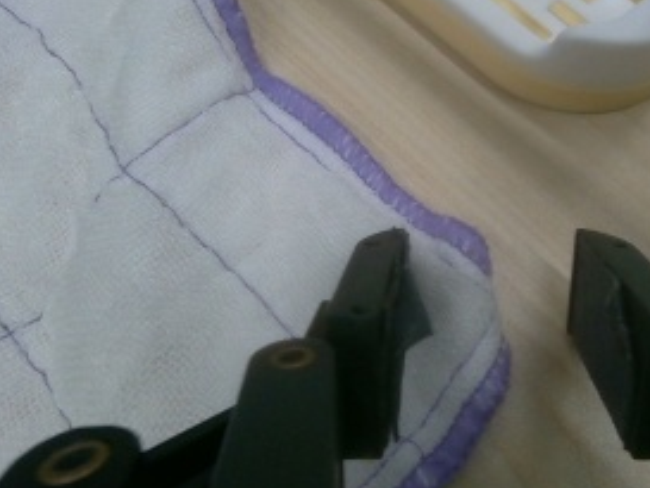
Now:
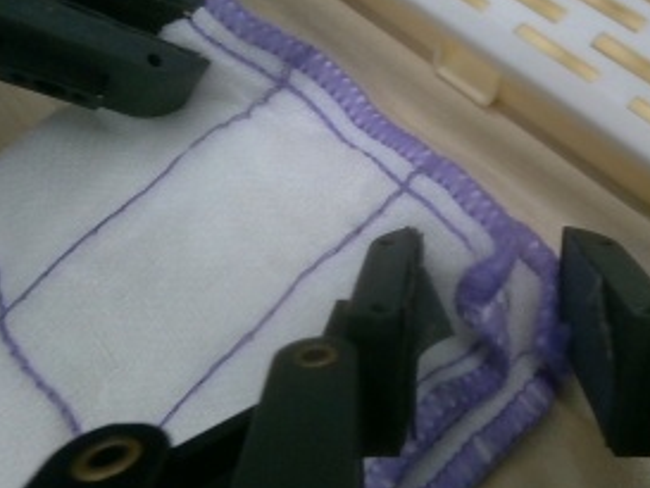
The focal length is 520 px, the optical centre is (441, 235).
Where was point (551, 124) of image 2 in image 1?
[414, 3]
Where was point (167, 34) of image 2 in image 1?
out of view
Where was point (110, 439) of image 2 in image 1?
on the gripper
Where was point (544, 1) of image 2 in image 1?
out of view
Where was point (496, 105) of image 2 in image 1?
out of view
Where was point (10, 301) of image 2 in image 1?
out of view
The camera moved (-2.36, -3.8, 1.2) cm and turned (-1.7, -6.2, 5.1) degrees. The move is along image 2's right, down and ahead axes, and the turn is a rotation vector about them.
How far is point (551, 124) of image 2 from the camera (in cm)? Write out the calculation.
In image 1: (414, 3)
Lens distortion: small
Corrected for the turn = (414, 3) rotated by (1.7, 6.2, -5.1) degrees = (449, -14)
Disparity in y = -14 - 124 = -138 px
Pixels from centre = -14 - 235 = -249 px
Depth = (focal length × move down - pixels from centre × move ahead) / disparity = (520 × (-3.8) - (-249) × 1.2) / (-138) = (-1976 - (-298.8)) / (-138) = -1677.2 / (-138) = 12.2 cm
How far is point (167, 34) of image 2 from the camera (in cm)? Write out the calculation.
In image 1: out of view, so can't triangulate
Estimated depth ≈ 10.3 cm
